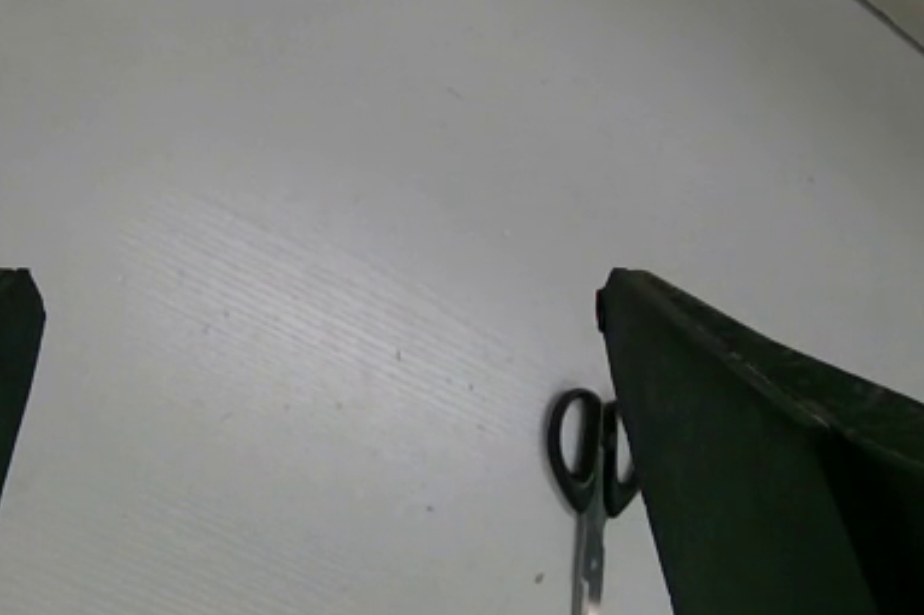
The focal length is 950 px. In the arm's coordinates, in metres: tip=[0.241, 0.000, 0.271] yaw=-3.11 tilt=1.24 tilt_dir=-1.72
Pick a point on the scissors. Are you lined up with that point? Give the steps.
Scissors: at (594, 490)
Where the gripper would land if it went straight down: (43, 410)
Error right in the image ~ 0.276 m
Error up in the image ~ -0.034 m
Image right, in the arm's axes = (cos(yaw), sin(yaw)) = (cos(-3.11), sin(-3.11)) = (-1.000, -0.032)
Image up, in the arm's axes = (-sin(yaw), cos(yaw)) = (0.032, -1.000)
Move = error right * image right + error up * image up = 0.276 * (-1.000, -0.032) + (-0.034) * (0.032, -1.000) = (-0.277, 0.025) m
New position = tip + move = (0.241, 0.000) + (-0.277, 0.025) = (-0.036, 0.025) m
Length of the move = sqrt((-0.277)**2 + 0.025**2) = 0.278 m
Lined up (within 0.02 m)? 0.278 >= 0.02, so no
